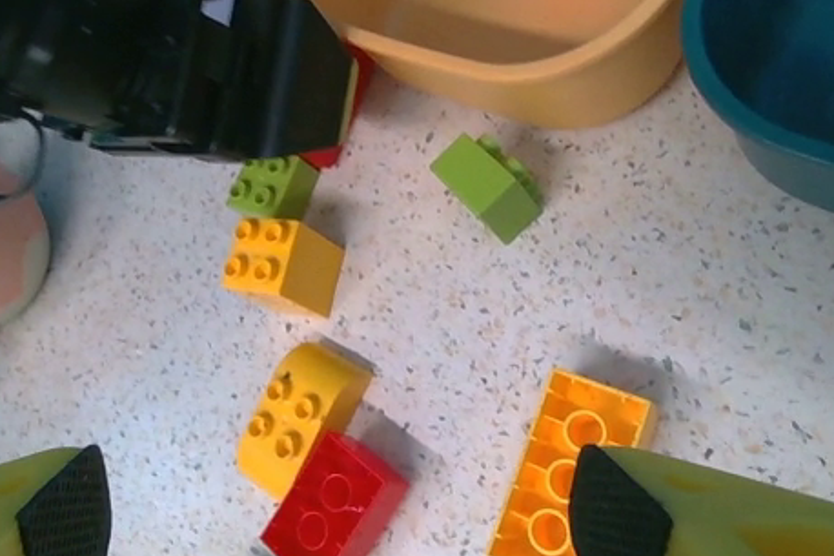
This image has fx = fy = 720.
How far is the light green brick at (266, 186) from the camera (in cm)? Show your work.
Physical size ≈ 3.8 cm
Endpoints: (233, 184), (313, 189)
Size in the image = sqrt((313 - 233)^2 + (189 - 184)^2) = 80 px
Depth = focal length * physical size / size in the image = 720 * 3.8 / 80 = 34.2 cm
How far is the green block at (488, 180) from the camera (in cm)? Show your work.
Physical size ≈ 4.3 cm
Endpoints: (452, 144), (531, 223)
Size in the image = sqrt((531 - 452)^2 + (223 - 144)^2) = 112 px
Depth = focal length * physical size / size in the image = 720 * 4.3 / 112 = 27.6 cm
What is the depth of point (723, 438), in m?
0.219
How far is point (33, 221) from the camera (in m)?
0.408
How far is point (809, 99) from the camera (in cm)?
23.8
